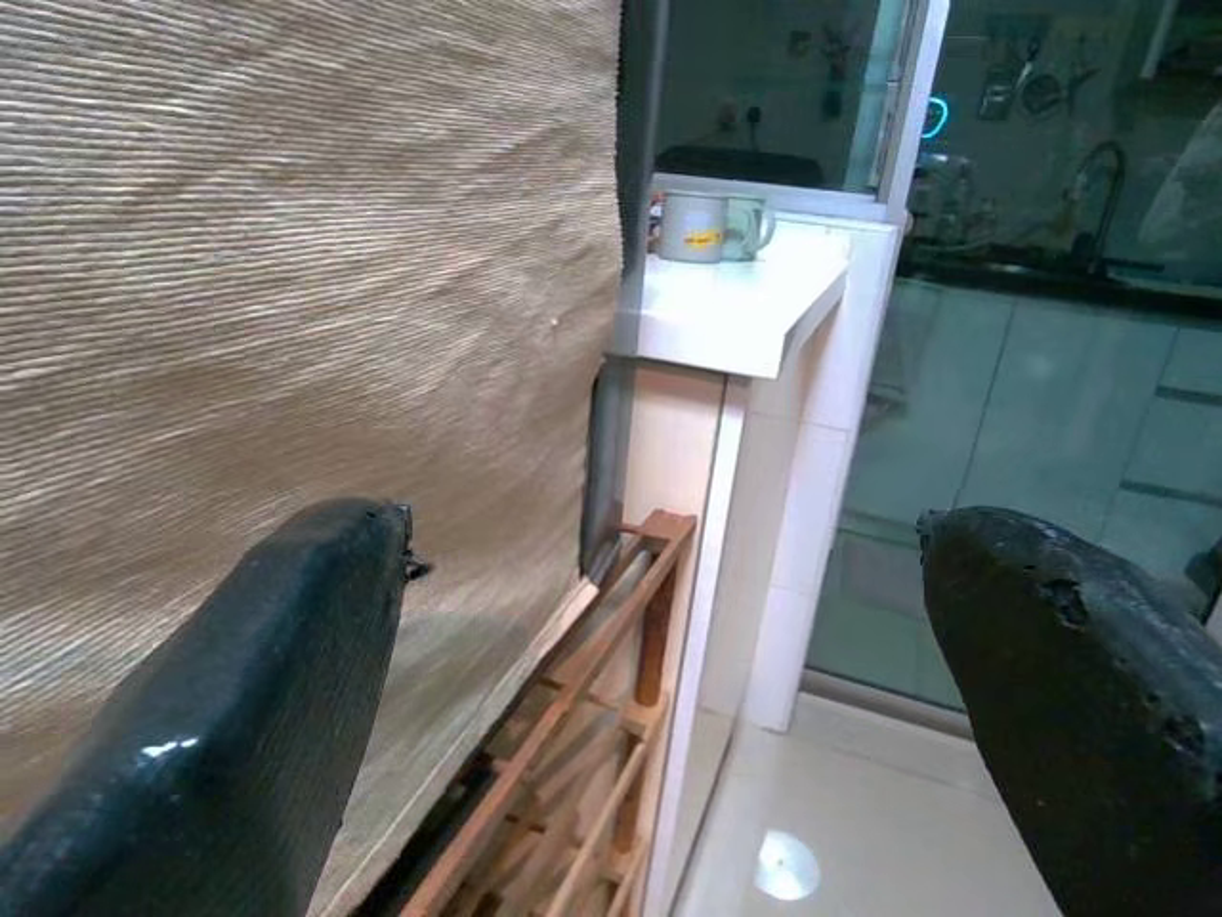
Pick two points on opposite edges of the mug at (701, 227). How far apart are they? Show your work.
Real span ~ 7.6 cm
Edge pixels: (661, 224), (723, 230)
Span in pixels = sqrt((723 - 661)**2 + (230 - 224)**2) = 62 px
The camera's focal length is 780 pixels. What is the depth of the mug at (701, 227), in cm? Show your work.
Distance from the camera = focal length * real span / span in pixels = 780 * 7.6 / 62 = 95.6 cm
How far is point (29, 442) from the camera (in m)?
0.135
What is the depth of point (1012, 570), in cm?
8.0
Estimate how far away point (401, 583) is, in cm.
10.3
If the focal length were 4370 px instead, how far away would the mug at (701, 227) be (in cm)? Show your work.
Distance from the camera = focal length * real span / span in pixels = 4370 * 7.6 / 62 = 535.7 cm
